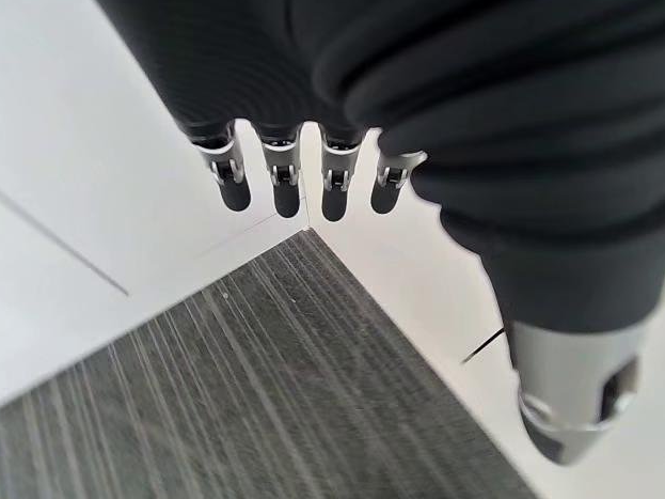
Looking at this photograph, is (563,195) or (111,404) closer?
(563,195)

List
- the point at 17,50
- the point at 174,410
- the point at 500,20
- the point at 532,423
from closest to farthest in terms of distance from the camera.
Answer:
the point at 500,20, the point at 532,423, the point at 17,50, the point at 174,410

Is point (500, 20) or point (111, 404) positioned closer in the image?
point (500, 20)

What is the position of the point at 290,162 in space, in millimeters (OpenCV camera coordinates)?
(-19, -40, 161)

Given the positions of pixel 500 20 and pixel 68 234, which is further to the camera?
pixel 68 234

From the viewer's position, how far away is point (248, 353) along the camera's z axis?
0.630 m

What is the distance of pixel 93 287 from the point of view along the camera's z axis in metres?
0.514

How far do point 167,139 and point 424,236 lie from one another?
0.327 meters

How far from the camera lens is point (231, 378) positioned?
604 mm

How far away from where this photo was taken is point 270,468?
515mm

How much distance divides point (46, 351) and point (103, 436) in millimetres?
175

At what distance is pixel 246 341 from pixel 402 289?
0.320m

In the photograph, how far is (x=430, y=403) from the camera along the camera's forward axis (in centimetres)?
53.8

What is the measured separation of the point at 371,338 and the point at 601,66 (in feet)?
2.003

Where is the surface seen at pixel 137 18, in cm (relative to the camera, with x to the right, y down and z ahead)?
(-3.2, -3.8, 5.9)

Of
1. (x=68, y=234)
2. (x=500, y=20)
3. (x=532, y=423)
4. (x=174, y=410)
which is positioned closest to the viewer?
(x=500, y=20)

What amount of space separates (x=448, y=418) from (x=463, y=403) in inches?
1.38

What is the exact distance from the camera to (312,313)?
66.2 cm

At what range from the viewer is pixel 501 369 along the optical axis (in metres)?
0.413

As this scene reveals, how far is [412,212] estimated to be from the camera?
415mm

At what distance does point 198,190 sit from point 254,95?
0.441 metres

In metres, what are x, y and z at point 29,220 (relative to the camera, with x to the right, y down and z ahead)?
(-0.343, -0.032, 0.389)

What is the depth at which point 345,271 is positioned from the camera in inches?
27.90
